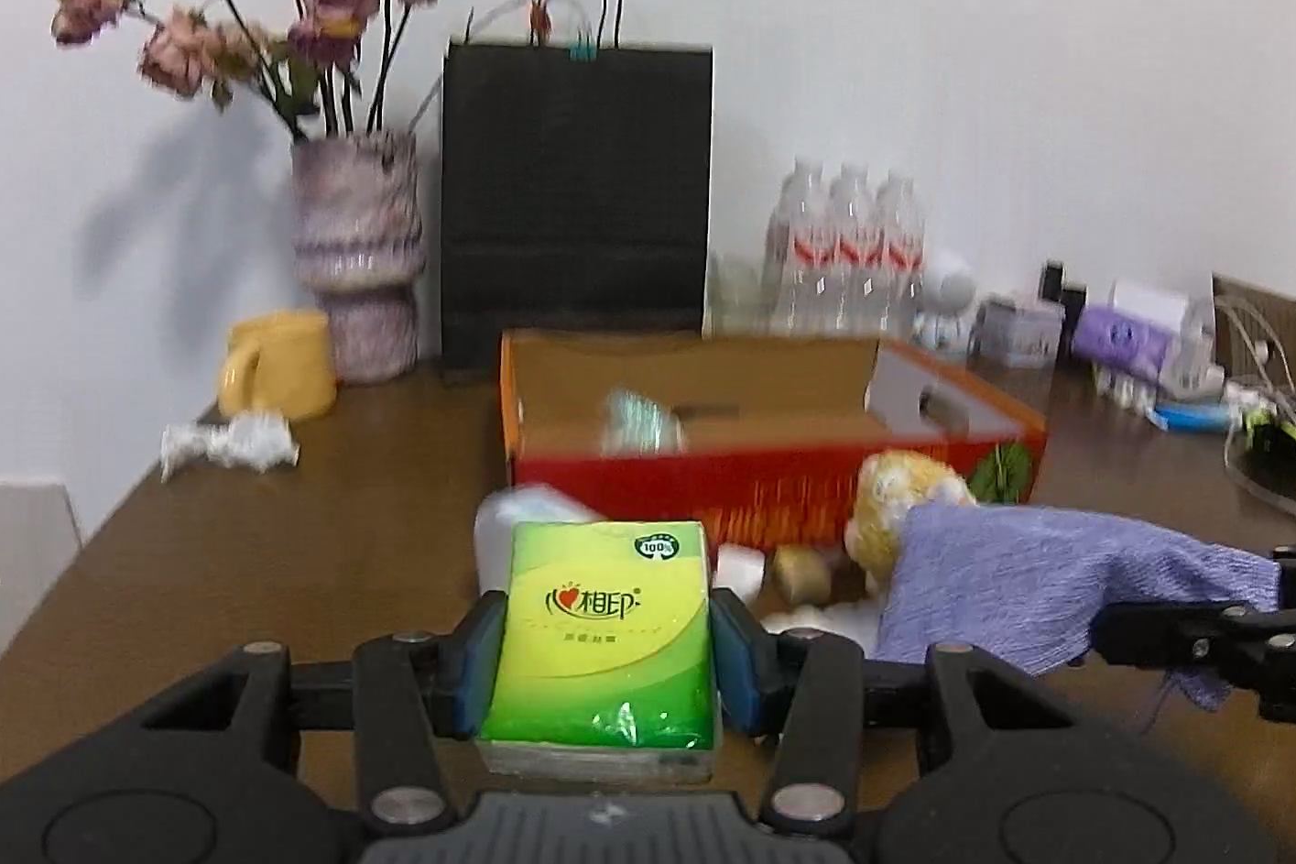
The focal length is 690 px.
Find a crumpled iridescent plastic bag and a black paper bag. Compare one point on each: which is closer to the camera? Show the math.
Crumpled iridescent plastic bag: pixel (637, 420), depth ≈ 38.1 cm
Black paper bag: pixel (578, 200), depth ≈ 61.6 cm
Compare the depths: 38.1 < 61.6
Answer: crumpled iridescent plastic bag
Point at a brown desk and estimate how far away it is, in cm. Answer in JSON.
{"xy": [321, 502], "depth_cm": 41.9}
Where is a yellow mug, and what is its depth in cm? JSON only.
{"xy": [280, 378], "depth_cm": 52.6}
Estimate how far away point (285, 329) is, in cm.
57.7
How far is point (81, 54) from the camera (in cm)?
53.3
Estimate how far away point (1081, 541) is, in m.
0.174
